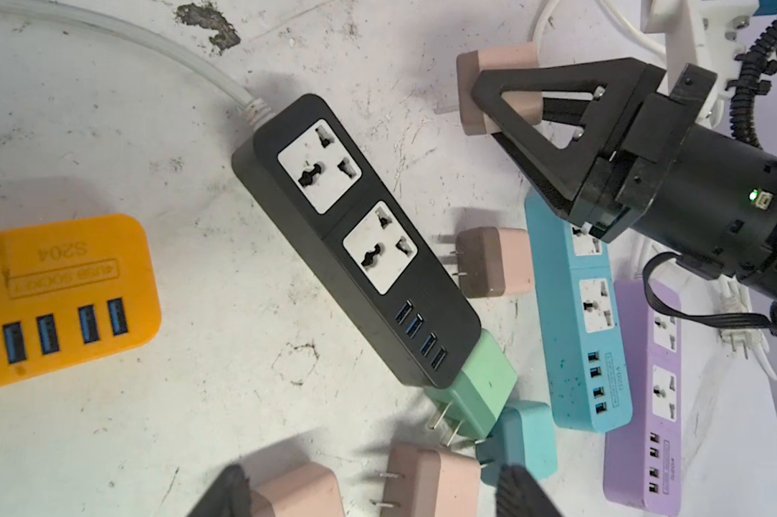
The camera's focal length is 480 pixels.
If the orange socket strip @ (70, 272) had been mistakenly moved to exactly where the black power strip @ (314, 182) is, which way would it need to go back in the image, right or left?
left
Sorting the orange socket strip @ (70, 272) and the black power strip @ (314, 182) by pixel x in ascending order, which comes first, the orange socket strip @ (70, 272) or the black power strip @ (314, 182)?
the orange socket strip
